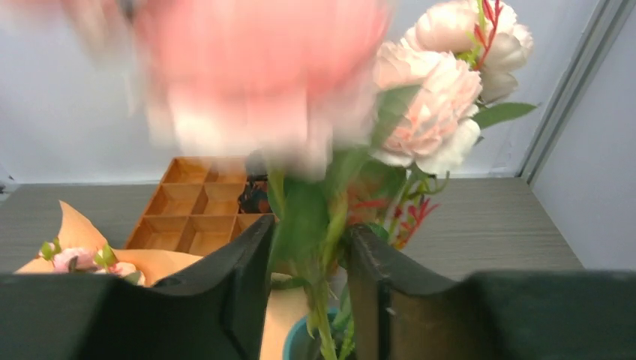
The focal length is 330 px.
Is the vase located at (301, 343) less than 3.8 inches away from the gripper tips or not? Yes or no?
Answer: no
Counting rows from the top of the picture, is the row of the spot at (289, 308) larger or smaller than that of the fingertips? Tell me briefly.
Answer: The row number is larger for the spot at (289, 308).
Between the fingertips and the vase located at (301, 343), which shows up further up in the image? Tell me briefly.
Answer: In the image, the fingertips appear further up.
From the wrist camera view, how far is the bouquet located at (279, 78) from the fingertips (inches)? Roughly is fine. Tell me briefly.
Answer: Around 3 inches to the bouquet located at (279, 78).
